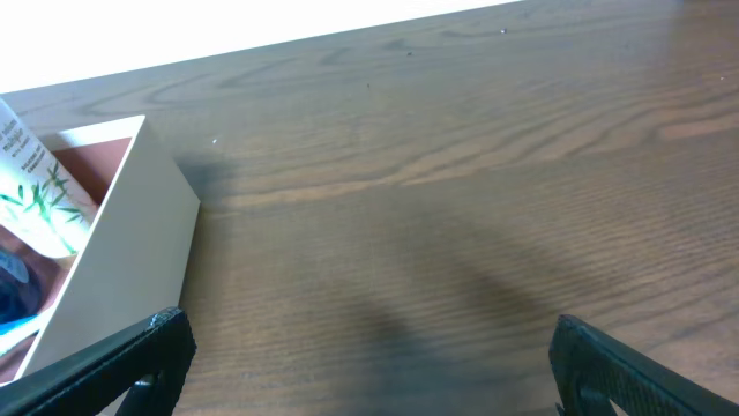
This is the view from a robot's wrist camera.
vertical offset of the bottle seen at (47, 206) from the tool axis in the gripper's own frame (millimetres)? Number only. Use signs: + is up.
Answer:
-32
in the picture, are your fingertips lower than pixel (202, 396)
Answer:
no
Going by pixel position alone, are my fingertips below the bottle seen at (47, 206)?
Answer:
yes
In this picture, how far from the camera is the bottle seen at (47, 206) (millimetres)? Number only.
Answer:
248
